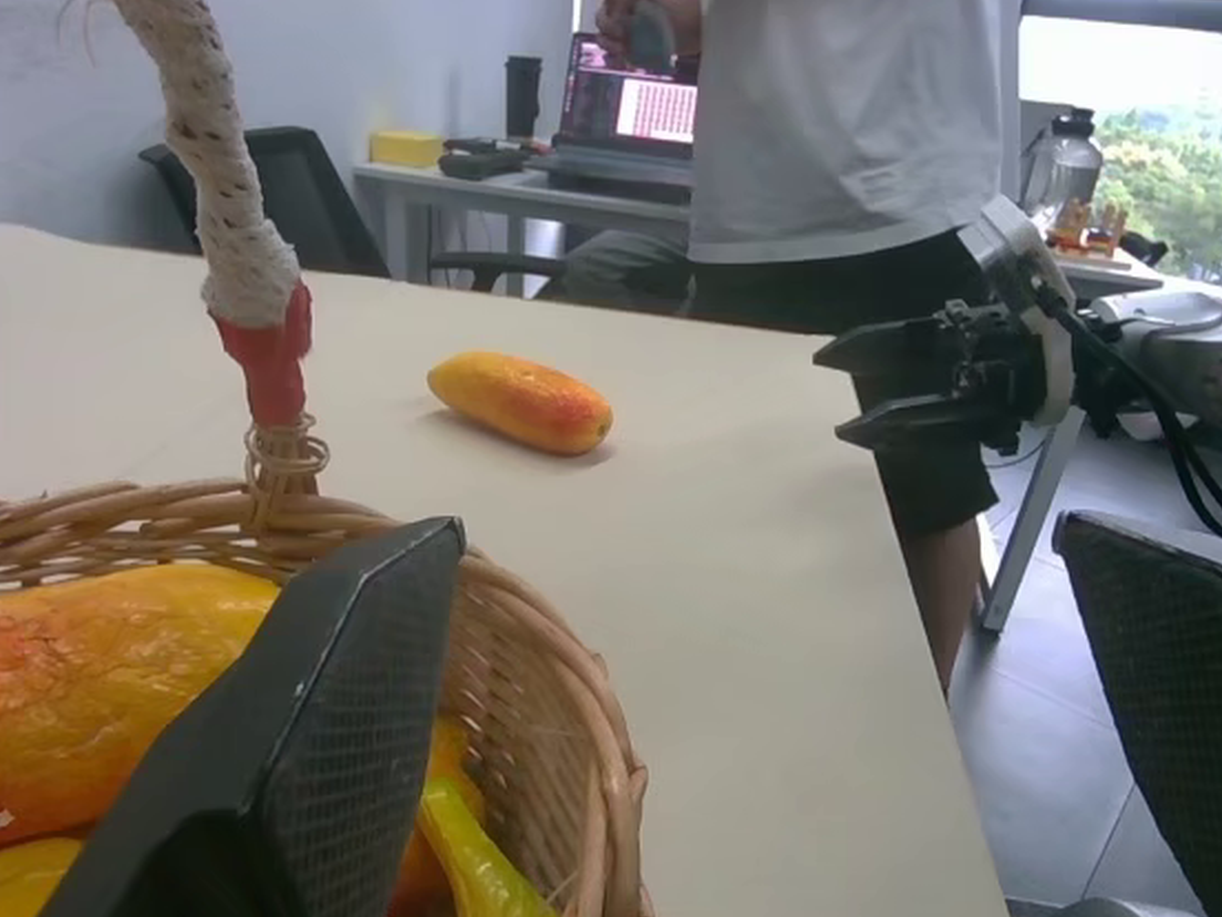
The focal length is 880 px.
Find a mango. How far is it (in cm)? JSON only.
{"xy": [525, 399], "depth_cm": 49.0}
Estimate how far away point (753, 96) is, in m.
0.92
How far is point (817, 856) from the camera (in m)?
0.27
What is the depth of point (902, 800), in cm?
29.5
